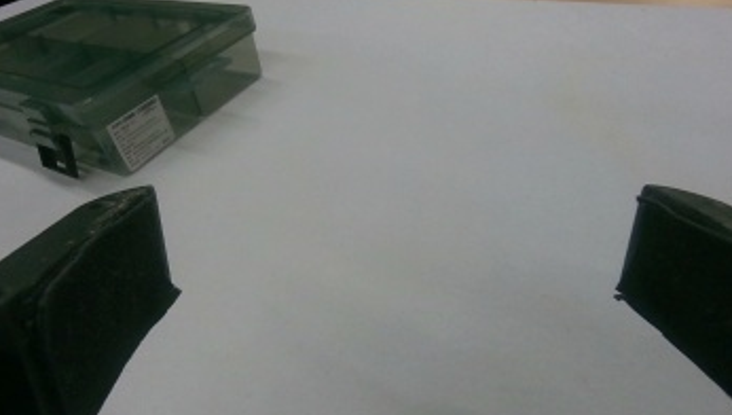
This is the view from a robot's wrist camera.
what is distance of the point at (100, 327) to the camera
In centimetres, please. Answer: Somewhere near 6.9 centimetres.
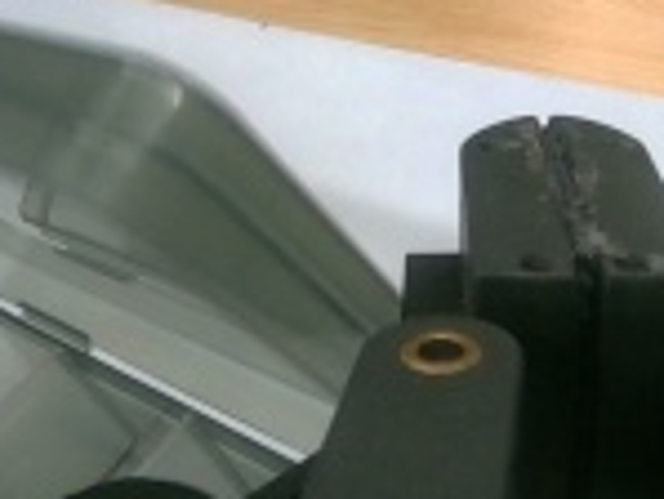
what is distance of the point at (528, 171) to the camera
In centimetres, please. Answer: Somewhere near 10.6 centimetres.
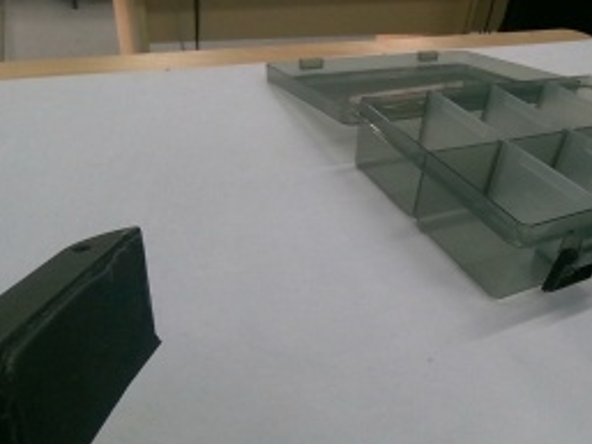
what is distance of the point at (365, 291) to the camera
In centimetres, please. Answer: Somewhere near 21.1 centimetres.
